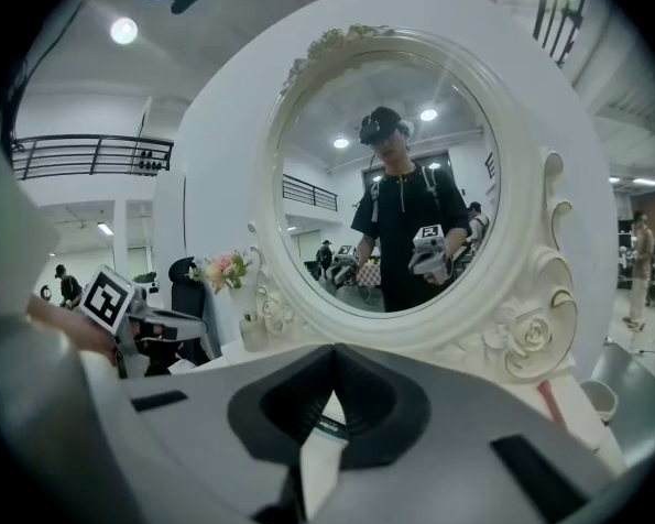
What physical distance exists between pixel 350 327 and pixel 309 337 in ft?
0.40

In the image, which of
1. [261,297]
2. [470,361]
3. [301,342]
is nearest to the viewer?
[470,361]

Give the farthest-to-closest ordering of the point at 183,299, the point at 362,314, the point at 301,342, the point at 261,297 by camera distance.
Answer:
the point at 183,299 → the point at 261,297 → the point at 301,342 → the point at 362,314

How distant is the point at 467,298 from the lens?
181mm

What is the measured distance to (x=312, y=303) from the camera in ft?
1.07

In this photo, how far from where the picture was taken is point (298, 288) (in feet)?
1.13

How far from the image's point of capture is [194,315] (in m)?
0.77

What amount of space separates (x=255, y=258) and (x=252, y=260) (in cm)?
1.7

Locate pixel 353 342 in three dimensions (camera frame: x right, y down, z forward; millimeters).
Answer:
(46, 144, 276)

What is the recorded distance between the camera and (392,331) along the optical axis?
0.24 m

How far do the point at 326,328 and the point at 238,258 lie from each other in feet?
0.97

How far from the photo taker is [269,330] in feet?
1.31

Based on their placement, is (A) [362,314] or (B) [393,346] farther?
(A) [362,314]

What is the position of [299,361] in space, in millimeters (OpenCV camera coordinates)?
(-15, 52, 79)

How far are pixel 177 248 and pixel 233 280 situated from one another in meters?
1.17

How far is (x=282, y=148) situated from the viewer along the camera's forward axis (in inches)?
15.01

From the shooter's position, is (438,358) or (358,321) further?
(358,321)

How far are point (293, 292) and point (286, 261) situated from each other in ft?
0.25

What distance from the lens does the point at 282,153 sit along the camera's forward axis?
386mm

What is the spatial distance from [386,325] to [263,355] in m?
0.29

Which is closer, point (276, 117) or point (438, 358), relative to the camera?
point (438, 358)

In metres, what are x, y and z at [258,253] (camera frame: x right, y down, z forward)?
(-0.182, -0.022, 0.419)

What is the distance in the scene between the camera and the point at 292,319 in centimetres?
38.4
